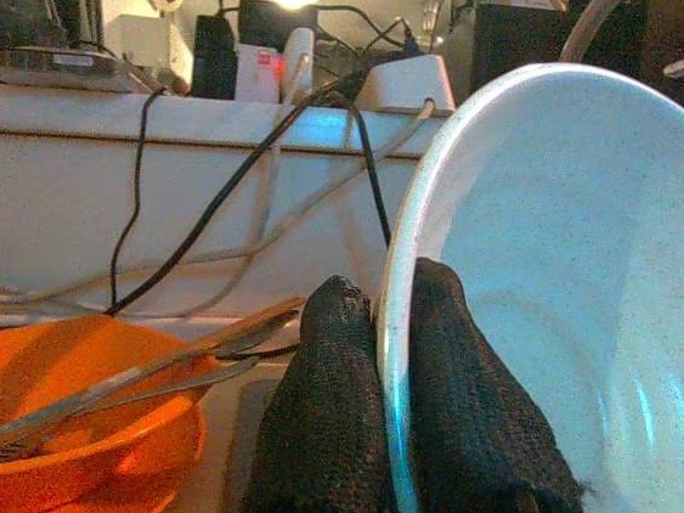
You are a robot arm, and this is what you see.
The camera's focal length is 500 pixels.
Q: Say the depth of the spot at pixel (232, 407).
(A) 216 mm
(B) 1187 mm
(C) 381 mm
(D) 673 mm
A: C
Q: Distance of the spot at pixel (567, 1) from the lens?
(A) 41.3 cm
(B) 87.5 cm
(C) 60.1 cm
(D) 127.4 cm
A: C
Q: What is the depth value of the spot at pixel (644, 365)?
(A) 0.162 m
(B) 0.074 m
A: A
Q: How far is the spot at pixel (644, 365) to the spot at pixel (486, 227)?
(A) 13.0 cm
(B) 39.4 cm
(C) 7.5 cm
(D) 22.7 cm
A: C
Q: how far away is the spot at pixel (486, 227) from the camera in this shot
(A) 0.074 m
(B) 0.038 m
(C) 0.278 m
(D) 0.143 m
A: D
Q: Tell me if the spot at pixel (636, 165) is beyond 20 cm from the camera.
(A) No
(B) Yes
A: A
